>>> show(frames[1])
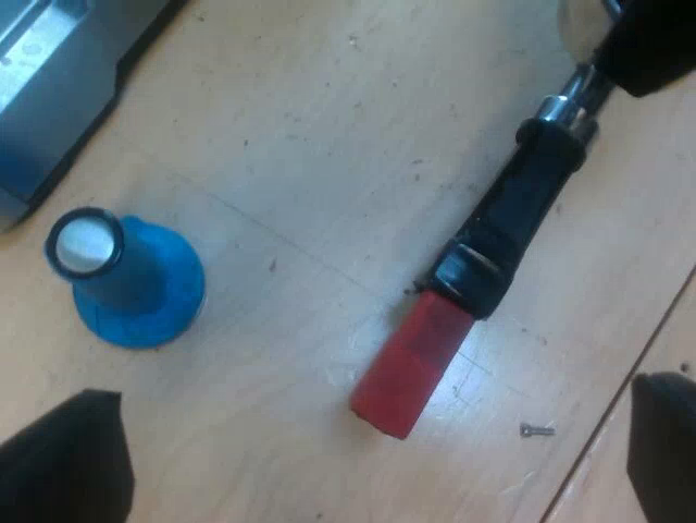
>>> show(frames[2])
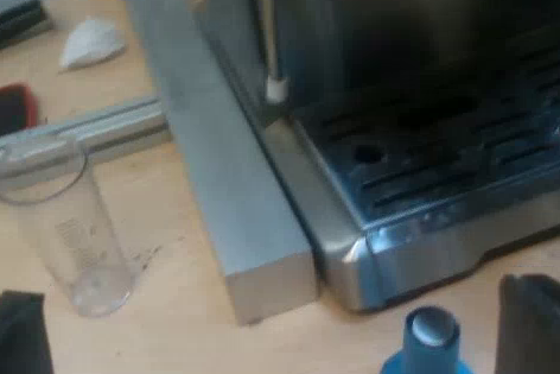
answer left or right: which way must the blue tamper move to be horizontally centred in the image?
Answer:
left
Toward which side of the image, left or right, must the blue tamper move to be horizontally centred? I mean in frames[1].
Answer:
right
